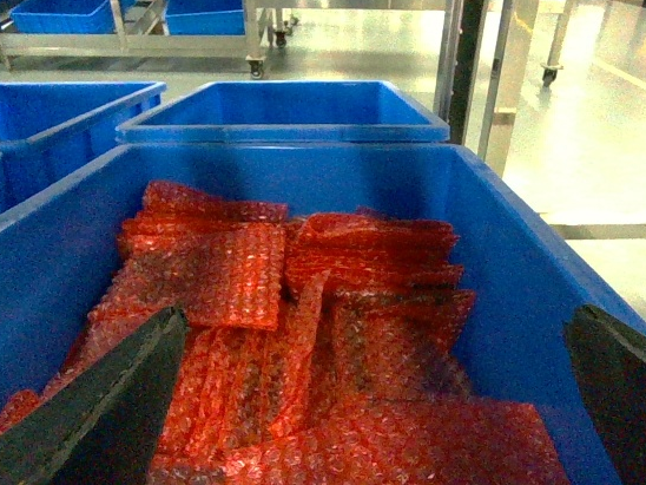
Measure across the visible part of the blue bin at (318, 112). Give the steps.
Physical span ≈ 34.4 cm
Opposite edges: (150, 112), (429, 112)
Apparent span = 429 - 150 = 279 px
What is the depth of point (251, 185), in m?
0.487
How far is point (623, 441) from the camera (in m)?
0.084
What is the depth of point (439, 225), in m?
0.407
